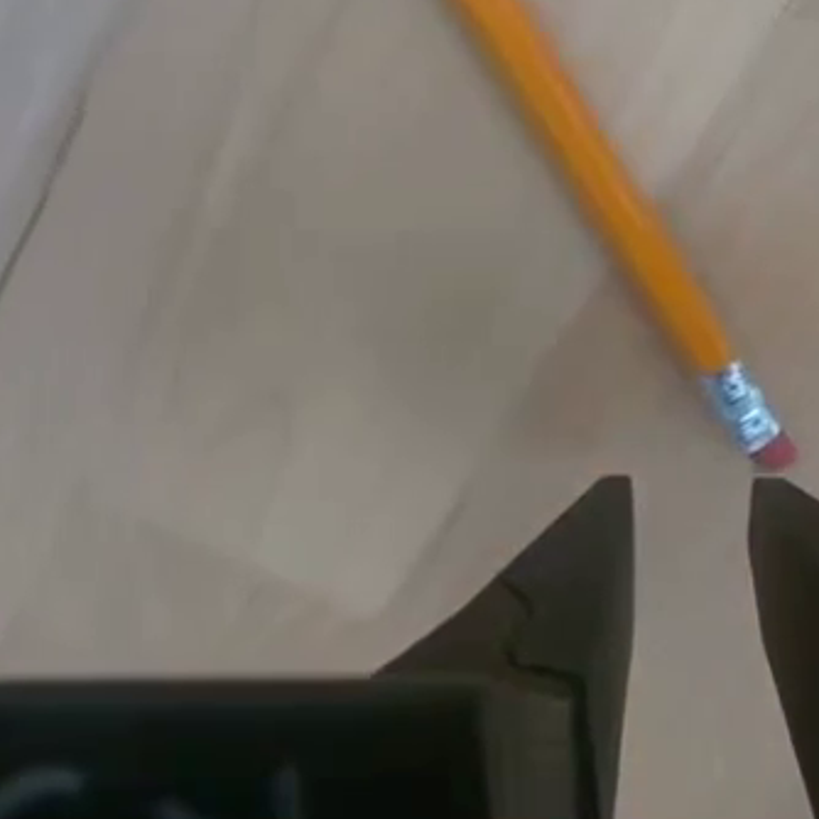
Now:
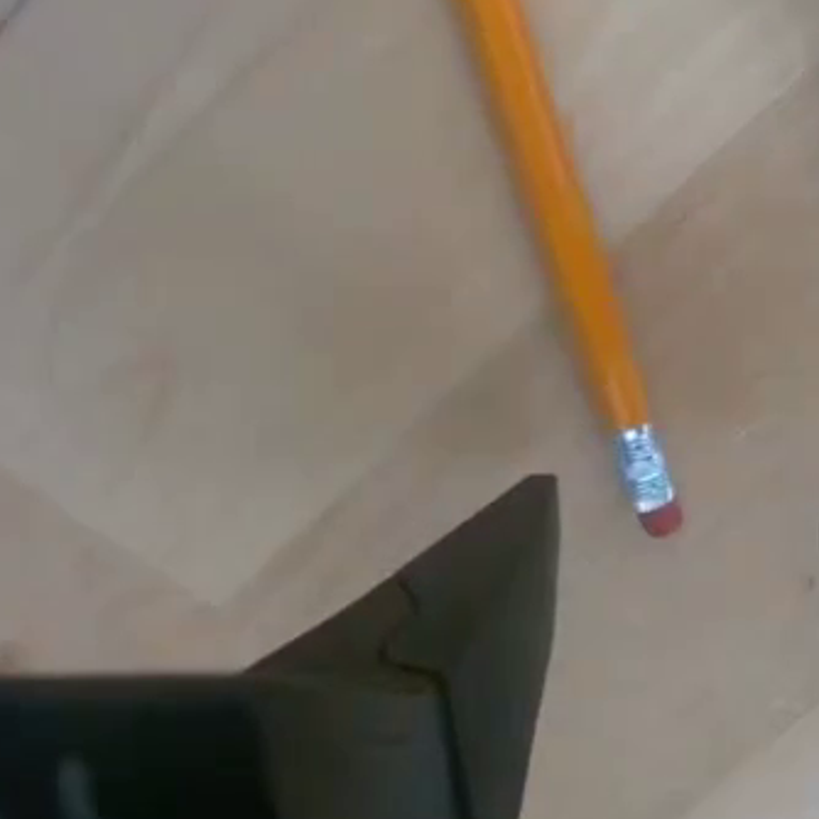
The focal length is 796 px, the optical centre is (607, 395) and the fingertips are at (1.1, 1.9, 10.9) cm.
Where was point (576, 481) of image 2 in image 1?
[677, 435]
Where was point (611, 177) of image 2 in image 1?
[644, 130]
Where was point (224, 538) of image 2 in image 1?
[362, 553]
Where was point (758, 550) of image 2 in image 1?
out of view
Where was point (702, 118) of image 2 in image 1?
[720, 42]
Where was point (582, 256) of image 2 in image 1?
[631, 216]
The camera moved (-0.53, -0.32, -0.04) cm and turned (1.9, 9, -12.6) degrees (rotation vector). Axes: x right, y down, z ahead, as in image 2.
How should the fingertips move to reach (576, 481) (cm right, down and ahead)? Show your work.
In image 1: (677, 435)
Lens distortion: small
With the camera's turn undone = (677, 435) rotated by (-1.9, -9, 12.6) degrees = (539, 462)
Parallax in x = 539 - 576 = -37 px
Pixels from centre = 539 - 607 = -68 px
Depth = (focal length * move right - pixels from centre * move ahead) / parallax = (796 * (-0.53) - (-68) * (-0.04)) / (-37) = (-421.88 - 2.72) / (-37) = -424.6 / (-37) = 11.5 cm
Right of the camera = (x - centre x) * depth / focal length = (576 - 607) * 11.5 / 796 = -0.4 cm
Down from the camera = (y - centre y) * depth / focal length = (481 - 395) * 11.5 / 796 = 1.2 cm
Offset = (right, down, depth) - fingertips = (-0.4, 1.2, 11.5) - (1.1, 1.9, 10.9) = (-1.5, -0.7, 0.6) cm
Between the fingers? maybe
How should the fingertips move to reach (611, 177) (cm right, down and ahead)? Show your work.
In image 1: (644, 130)
Lens distortion: small
With the camera's turn undone = (644, 130) rotated by (-1.9, -9, 12.6) degrees = (574, 160)
Parallax in x = 574 - 611 = -37 px
Pixels from centre = 574 - 607 = -33 px
Depth = (focal length * move right - pixels from centre * move ahead) / parallax = (796 * (-0.53) - (-33) * (-0.04)) / (-37) = (-421.88 - 1.32) / (-37) = -423.2 / (-37) = 11.4 cm
Right of the camera = (x - centre x) * depth / focal length = (611 - 607) * 11.4 / 796 = 0.1 cm
Down from the camera = (y - centre y) * depth / focal length = (177 - 395) * 11.4 / 796 = -3.1 cm
Offset = (right, down, depth) - fingertips = (0.1, -3.1, 11.4) - (1.1, 1.9, 10.9) = (-1.0, -5.0, 0.5) cm
Between the fingers? no
